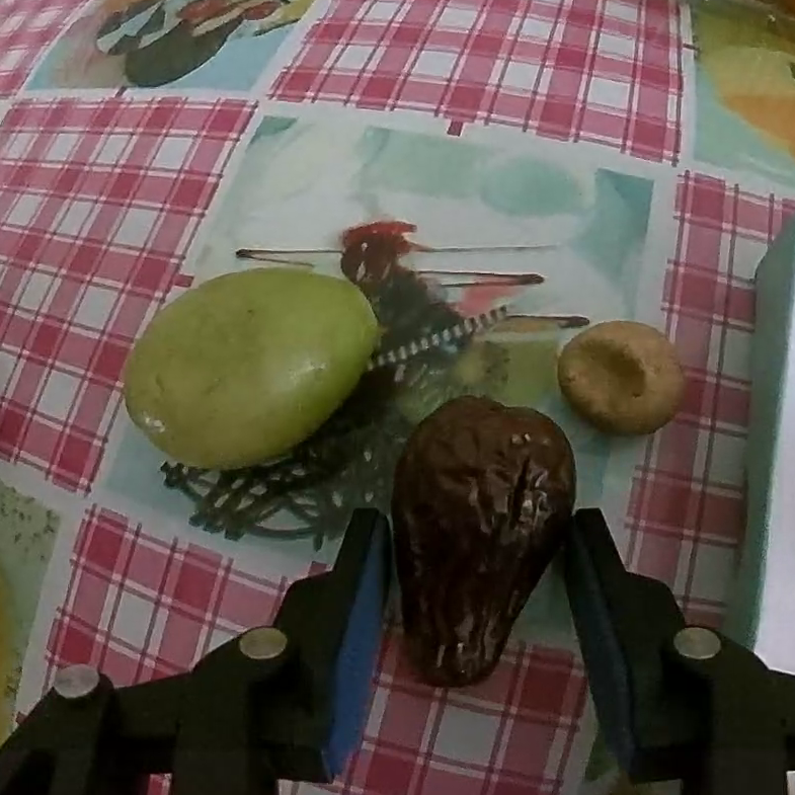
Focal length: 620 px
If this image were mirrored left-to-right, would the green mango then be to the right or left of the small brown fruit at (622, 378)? right
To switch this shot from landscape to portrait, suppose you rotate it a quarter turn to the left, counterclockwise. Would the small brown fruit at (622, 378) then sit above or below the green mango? above
